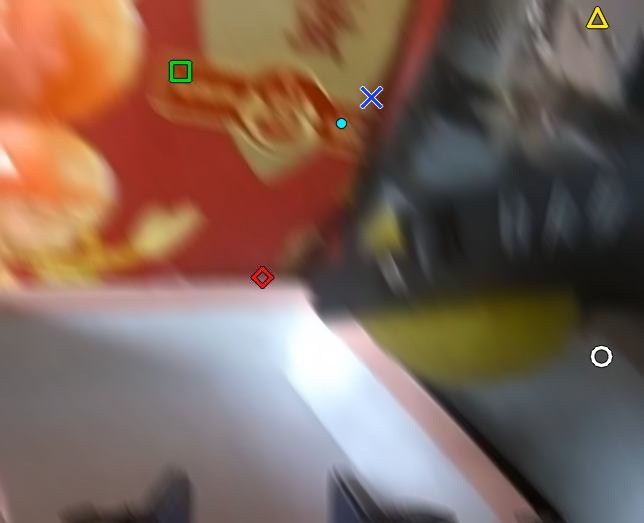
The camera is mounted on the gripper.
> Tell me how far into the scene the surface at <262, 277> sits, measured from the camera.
I'd estimate 12.1 inches.
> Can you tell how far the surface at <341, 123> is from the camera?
11.3 inches, roughly.
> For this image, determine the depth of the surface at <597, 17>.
Roughly 10.1 inches.
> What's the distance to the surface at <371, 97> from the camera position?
That's 11.4 inches.
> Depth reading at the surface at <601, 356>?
10.1 inches, roughly.
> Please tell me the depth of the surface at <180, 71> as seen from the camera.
Looks like 9.3 inches.
